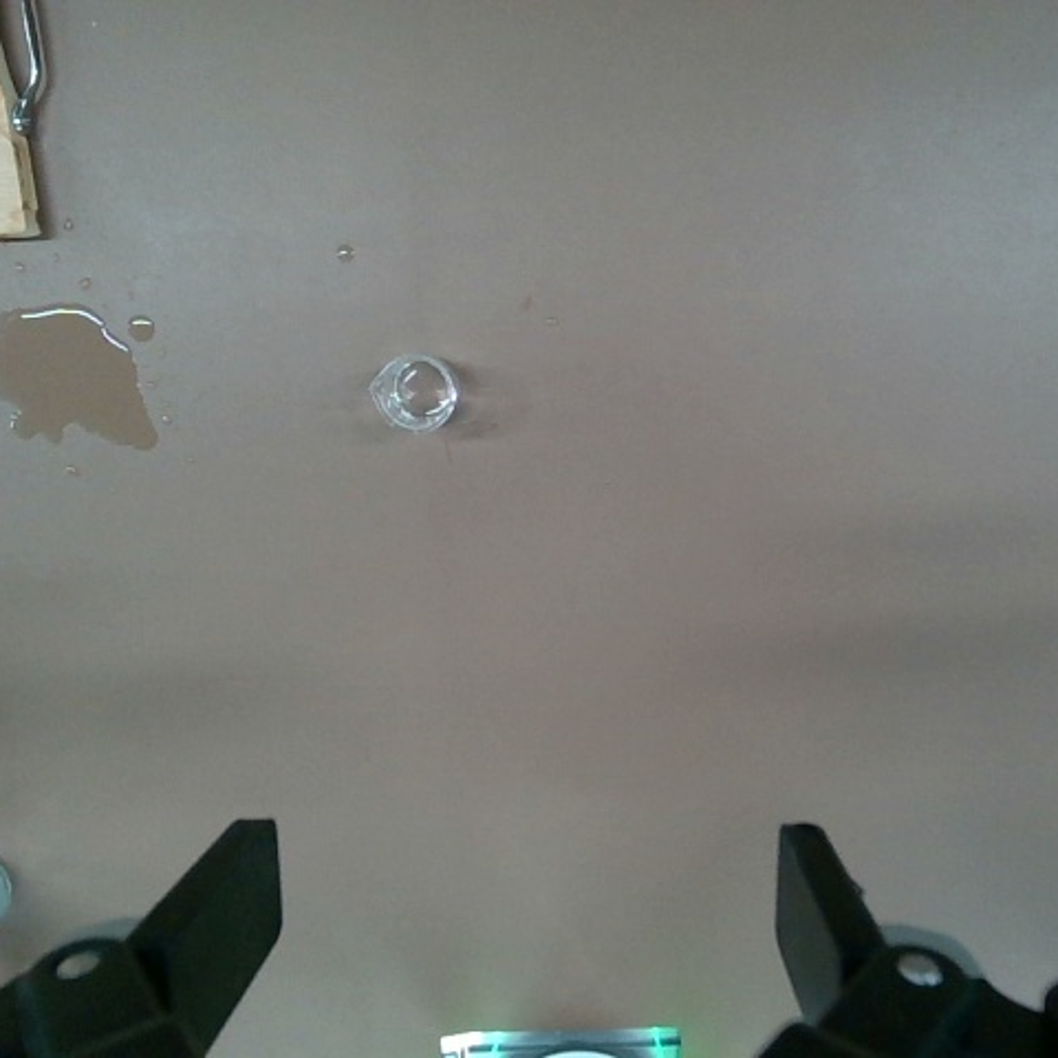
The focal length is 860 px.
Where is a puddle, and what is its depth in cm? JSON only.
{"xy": [54, 362], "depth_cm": 56.9}
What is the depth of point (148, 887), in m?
0.661
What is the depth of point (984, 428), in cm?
59.2
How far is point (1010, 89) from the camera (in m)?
0.542
